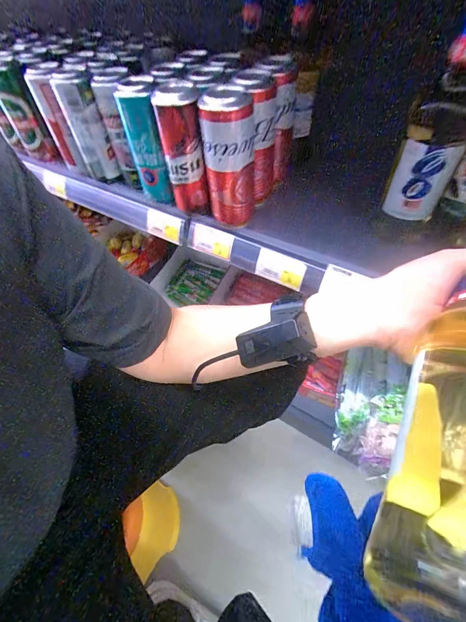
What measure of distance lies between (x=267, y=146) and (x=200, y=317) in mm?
255

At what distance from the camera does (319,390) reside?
65.4cm

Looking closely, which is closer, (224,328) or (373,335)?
(373,335)

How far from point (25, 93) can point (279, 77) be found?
0.461m

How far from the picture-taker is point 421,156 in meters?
0.313

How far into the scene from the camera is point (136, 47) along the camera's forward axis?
495 mm

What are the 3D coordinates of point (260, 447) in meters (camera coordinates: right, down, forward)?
(0.069, 0.349, 0.755)

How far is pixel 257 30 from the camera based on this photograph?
1.177 feet

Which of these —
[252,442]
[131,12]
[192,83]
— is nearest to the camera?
[192,83]

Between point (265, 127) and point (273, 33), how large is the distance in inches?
3.54

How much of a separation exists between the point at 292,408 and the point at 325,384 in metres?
0.096

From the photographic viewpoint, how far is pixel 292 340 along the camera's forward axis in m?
0.232

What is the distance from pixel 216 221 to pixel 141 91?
180 millimetres

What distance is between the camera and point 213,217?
1.452ft

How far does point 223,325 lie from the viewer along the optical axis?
332 millimetres

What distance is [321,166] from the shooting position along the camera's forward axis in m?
0.541

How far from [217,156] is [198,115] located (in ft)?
0.151

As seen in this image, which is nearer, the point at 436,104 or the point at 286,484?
the point at 436,104

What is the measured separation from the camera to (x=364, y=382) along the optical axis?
0.592 meters

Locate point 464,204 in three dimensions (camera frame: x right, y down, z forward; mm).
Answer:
(275, -126, 351)

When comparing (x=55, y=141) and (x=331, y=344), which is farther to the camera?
(x=55, y=141)

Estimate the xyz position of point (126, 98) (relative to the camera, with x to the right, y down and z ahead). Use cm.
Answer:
(-13.5, -26.9, 37.5)

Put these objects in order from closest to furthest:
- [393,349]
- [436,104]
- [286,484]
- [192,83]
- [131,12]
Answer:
1. [393,349]
2. [436,104]
3. [192,83]
4. [131,12]
5. [286,484]
